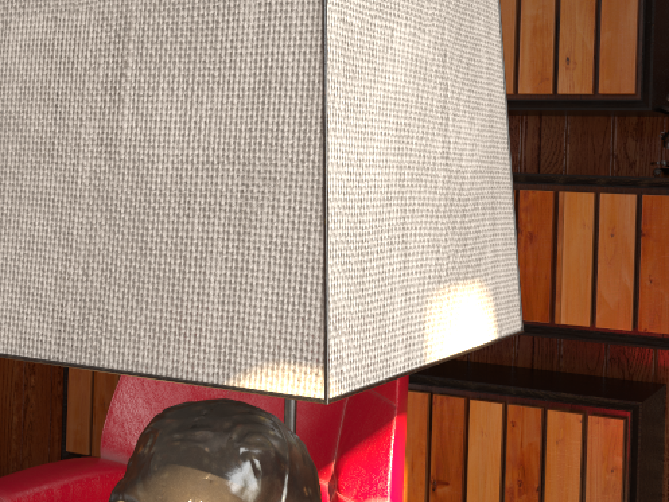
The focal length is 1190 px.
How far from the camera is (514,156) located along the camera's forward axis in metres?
3.23

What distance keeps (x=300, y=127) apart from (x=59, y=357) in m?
0.18

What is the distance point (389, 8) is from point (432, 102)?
0.08 m

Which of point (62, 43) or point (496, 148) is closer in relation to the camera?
point (62, 43)

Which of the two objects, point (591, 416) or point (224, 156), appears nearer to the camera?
point (224, 156)

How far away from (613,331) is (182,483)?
225 centimetres

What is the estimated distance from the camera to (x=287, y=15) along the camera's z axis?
58cm

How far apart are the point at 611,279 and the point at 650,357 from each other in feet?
1.26

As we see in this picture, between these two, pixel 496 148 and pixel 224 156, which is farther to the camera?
pixel 496 148

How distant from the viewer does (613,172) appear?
10.3 feet

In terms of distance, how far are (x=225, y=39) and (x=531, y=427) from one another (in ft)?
8.03

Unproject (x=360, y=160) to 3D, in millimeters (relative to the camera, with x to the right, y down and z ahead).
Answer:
(13, -45, 603)

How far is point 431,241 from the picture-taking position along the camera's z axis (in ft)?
2.27

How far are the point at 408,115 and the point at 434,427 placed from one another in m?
2.43

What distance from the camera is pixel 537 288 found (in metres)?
2.90

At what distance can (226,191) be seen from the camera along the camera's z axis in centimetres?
59

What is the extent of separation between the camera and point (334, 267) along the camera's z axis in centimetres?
57

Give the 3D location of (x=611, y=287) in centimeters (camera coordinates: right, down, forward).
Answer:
(63, 8, 283)

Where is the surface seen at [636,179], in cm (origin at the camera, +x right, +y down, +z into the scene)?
(69, -17, 281)

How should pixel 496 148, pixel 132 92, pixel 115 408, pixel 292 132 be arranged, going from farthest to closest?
pixel 115 408, pixel 496 148, pixel 132 92, pixel 292 132

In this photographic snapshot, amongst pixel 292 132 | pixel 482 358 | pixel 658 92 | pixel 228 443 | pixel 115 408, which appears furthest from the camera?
pixel 482 358

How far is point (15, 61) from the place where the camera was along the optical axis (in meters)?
0.65

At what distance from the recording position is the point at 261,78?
0.58 m
